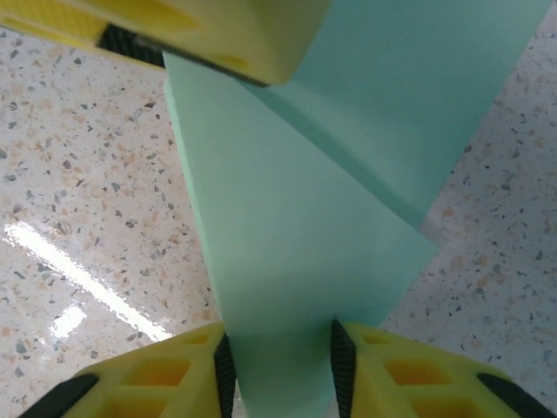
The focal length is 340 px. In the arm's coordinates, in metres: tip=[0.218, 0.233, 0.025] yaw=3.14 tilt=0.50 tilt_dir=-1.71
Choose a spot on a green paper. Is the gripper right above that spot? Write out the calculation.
Green paper: pixel (305, 250)
Where the gripper would land: (282, 327)
Gap right in the image ≈ 0.007 m
Gap up in the image ≈ 0.023 m
Image right, in the arm's axes = (cos(yaw), sin(yaw)) = (cos(3.14), sin(3.14)) = (-1.000, 0.002)
Image up, in the arm's axes = (-sin(yaw), cos(yaw)) = (-0.002, -1.000)
Move = gap right × image right + gap up × image up = 0.007 × (-1.000, 0.002) + 0.023 × (-0.002, -1.000) = (-0.007, -0.023) m
Target = tip + move = (0.218, 0.233) + (-0.007, -0.023) = (0.211, 0.210) m
Distance to move = √((-0.007)² + (-0.023)²) = 0.024 m
Lined up (within 0.02 m)? 0.024 ≥ 0.02, so no
